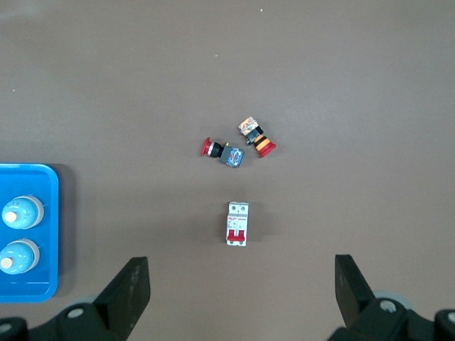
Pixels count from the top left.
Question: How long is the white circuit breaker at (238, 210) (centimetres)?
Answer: 7.7 centimetres.

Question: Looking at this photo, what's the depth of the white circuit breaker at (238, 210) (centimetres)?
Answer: 58.3 centimetres.

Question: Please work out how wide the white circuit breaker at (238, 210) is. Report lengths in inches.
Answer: 1.4 inches.

